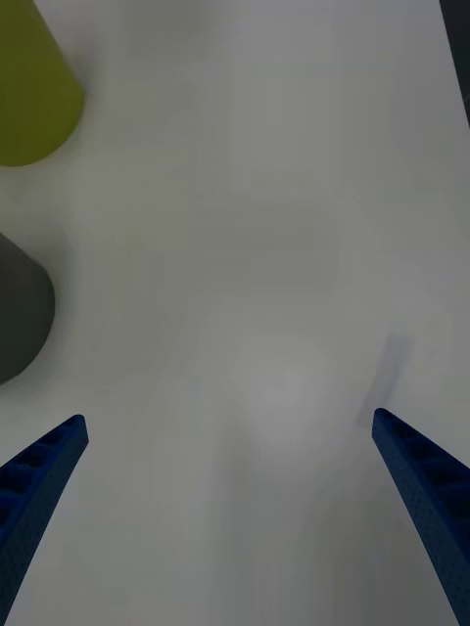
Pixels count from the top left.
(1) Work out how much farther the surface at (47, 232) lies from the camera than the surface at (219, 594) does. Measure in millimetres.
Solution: The gap is 156 mm.
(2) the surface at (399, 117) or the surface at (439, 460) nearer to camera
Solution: The surface at (439, 460) is nearer the lens.
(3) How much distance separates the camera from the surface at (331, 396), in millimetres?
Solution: About 332 mm.
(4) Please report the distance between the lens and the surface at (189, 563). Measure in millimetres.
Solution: The surface at (189, 563) sits about 310 mm away.
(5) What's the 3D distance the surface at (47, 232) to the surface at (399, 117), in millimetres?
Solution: Straight line: 414 mm.
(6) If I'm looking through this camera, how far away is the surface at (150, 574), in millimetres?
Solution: Depth: 313 mm.
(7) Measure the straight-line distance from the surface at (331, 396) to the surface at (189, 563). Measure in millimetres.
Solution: I get 180 mm.
